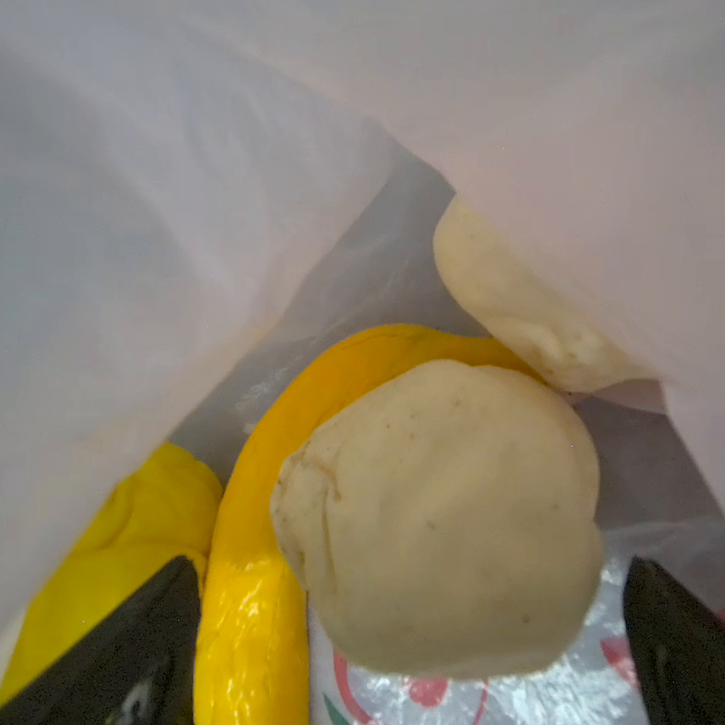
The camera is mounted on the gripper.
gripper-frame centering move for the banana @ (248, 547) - Left 4.9cm, then down 3.3cm
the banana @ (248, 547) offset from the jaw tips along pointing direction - 3.4cm
